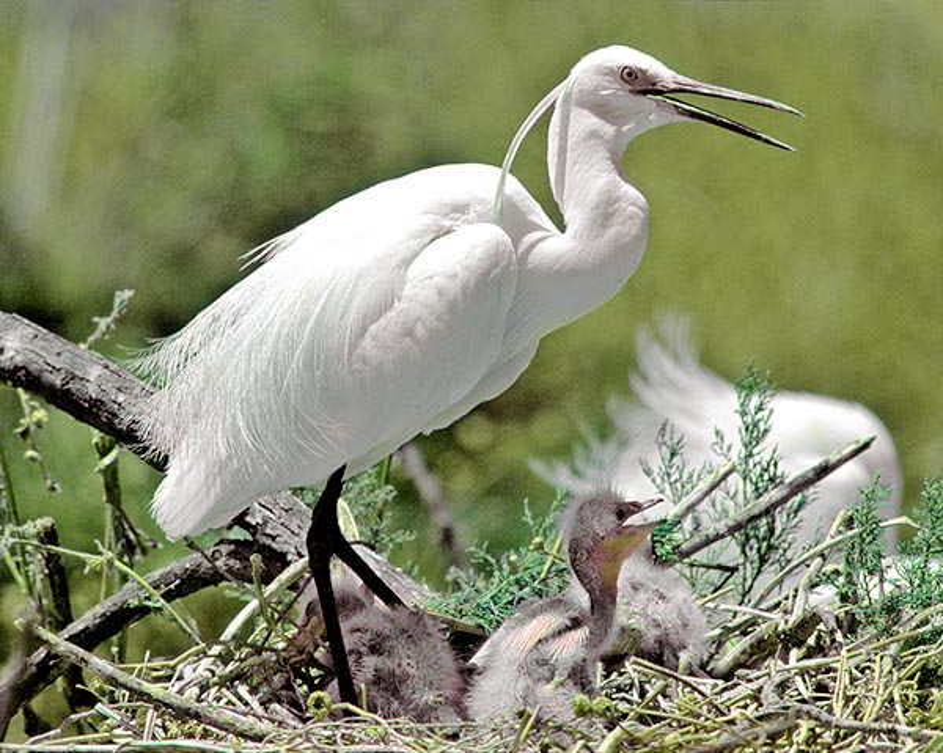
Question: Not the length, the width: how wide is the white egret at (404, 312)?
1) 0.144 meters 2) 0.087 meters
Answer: 1) 0.144 meters

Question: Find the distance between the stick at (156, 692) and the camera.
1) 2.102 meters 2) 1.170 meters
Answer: 2) 1.170 meters

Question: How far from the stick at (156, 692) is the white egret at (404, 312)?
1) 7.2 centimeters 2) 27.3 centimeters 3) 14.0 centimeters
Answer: 2) 27.3 centimeters

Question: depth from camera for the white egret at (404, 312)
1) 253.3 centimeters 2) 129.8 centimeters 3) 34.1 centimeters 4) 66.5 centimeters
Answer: 2) 129.8 centimeters

